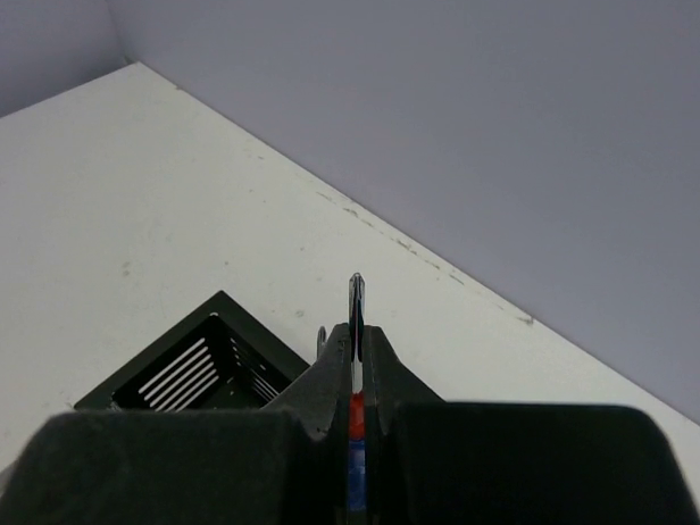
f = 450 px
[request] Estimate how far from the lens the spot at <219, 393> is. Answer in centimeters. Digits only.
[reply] 35.9
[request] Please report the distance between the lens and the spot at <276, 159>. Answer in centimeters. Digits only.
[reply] 57.4
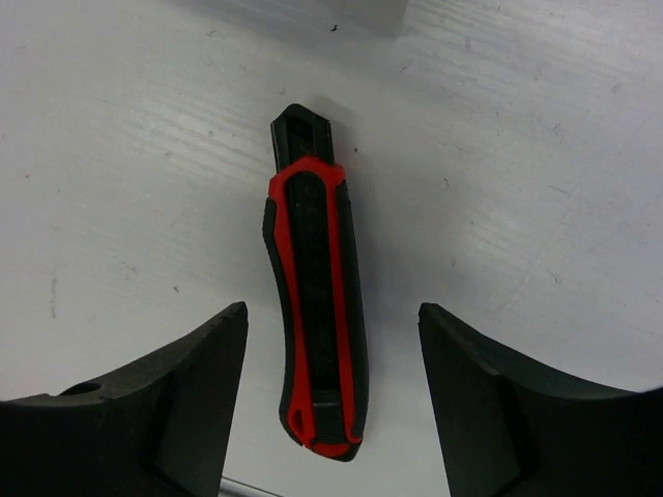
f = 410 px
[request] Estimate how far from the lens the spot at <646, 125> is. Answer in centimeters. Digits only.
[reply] 12.9
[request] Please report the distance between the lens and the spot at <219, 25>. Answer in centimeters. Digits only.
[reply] 13.2
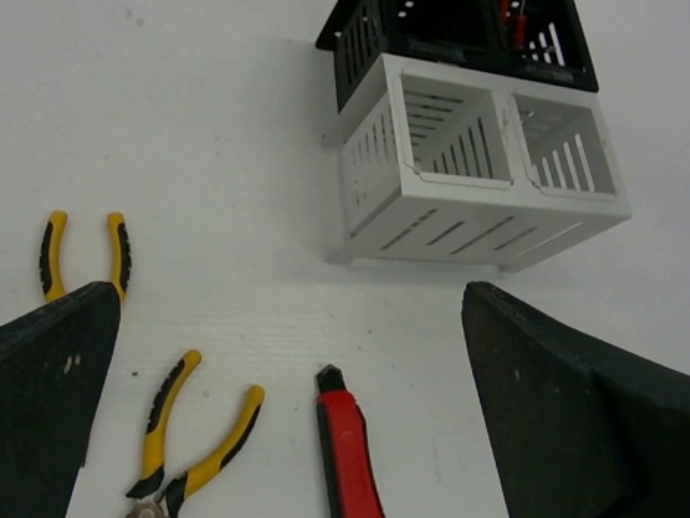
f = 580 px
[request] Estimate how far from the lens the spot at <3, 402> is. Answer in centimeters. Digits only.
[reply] 9.3
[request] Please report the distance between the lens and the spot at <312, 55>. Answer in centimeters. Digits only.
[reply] 52.0
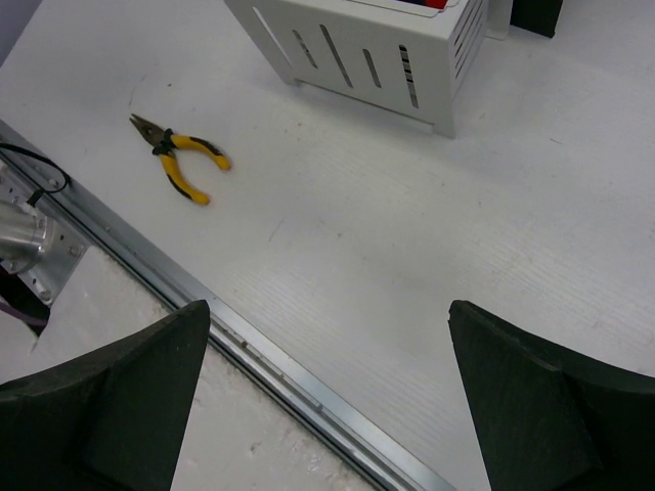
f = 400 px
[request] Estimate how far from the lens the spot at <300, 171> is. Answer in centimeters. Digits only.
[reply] 38.5
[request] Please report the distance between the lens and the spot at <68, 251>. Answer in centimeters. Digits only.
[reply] 44.6
